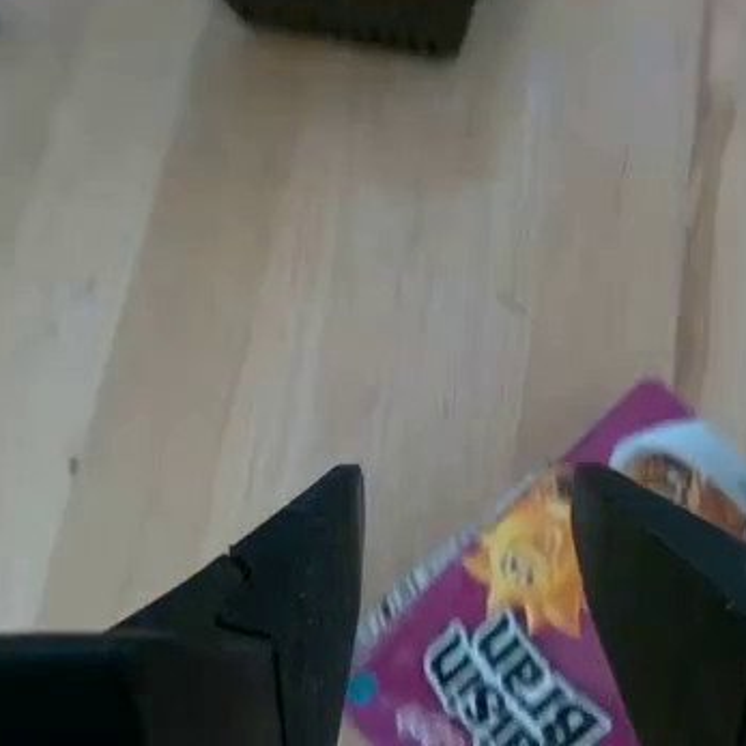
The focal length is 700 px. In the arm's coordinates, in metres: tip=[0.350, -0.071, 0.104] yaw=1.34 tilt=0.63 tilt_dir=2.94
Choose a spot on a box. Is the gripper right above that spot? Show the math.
Box: pixel (532, 577)
Going straight down, the gripper lands at: (440, 527)
Offset right in the image: about 0.020 m
Offset up in the image: about -0.014 m
Image right, in the arm's axes = (cos(yaw), sin(yaw)) = (cos(1.34), sin(1.34)) = (0.229, 0.973)
Image up, in the arm's axes = (-sin(yaw), cos(yaw)) = (-0.973, 0.229)
Move = offset right * image right + offset up * image up = 0.020 * (0.229, 0.973) + (-0.014) * (-0.973, 0.229) = (0.018, 0.016) m
Target = tip + move = (0.350, -0.071) + (0.018, 0.016) = (0.368, -0.055) m
Length of the move = sqrt(0.018^2 + 0.016^2) = 0.024 m
Lined up (within 0.02 m)? 0.024 >= 0.02, so no
